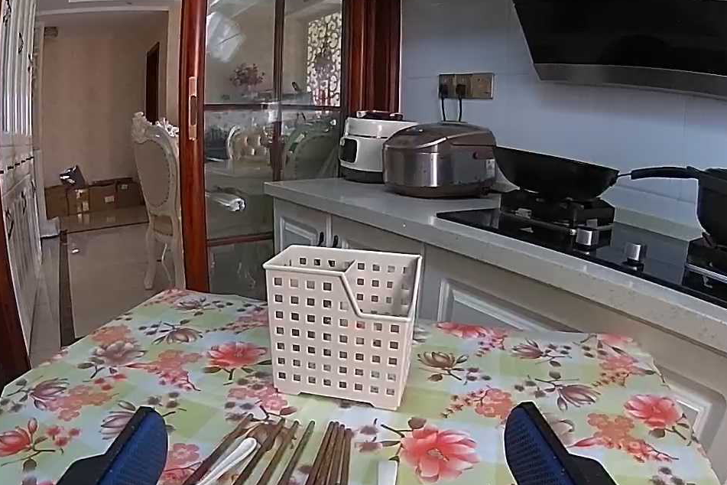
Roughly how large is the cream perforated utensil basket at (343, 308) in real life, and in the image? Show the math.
Real size ≈ 16.2 cm
Edges: (331, 396), (344, 249)
Size in the image = √((344 − 331)² + (396 − 249)²) = 148 px
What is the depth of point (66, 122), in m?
4.95
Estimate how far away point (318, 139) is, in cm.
186.9
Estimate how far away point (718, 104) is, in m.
0.81
